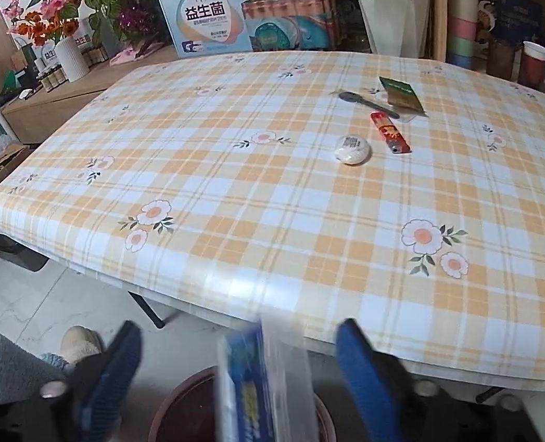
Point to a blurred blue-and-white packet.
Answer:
(266, 404)

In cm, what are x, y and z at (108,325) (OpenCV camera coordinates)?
(-46.2, 29.5, 79.0)

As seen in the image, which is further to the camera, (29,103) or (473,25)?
(29,103)

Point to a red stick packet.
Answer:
(390, 132)

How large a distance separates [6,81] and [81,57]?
28.65 inches

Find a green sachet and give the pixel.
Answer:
[400,96]

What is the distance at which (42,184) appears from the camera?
430mm

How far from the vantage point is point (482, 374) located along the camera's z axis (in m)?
0.187

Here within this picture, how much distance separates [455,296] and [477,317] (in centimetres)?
2.6

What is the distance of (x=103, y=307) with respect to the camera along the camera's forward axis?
2.742 ft

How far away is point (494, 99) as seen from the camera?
1.415ft

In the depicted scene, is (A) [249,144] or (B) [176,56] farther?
(B) [176,56]

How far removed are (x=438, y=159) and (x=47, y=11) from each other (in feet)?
3.205

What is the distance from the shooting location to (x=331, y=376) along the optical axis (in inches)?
25.28

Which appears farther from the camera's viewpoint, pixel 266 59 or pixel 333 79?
pixel 266 59

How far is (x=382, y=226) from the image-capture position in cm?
27.6

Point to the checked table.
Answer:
(344, 233)

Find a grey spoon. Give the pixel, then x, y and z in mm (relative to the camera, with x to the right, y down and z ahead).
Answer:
(365, 104), at (136, -168, 428)

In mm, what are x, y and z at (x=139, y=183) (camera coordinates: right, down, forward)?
(-164, -48, 373)

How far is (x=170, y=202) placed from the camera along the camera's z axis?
0.338 meters

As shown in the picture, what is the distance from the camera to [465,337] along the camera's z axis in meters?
0.199

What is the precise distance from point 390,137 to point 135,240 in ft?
1.005
